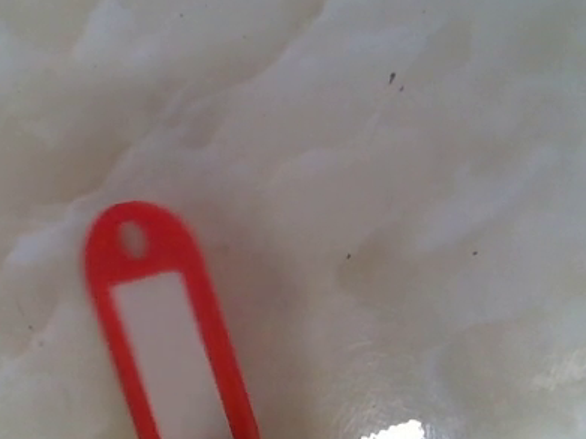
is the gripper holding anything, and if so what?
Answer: no gripper in view
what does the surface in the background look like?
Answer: it's a shiny, pale marbled surface with soft cloudy veins and a few dark specks.
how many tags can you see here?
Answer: just one
Pixel (435,330) — depth? Tell me briefly.
Answer: The depth is 10.5 centimeters.
What distance is pixel (54,177) from the camera at? Tell me briefly.
Answer: I'd say 9.2 centimeters.
Please tell me the depth of the spot at (499,114) as seen from the camera. Tell me briefly.
Answer: Its depth is about 10.5 centimeters.
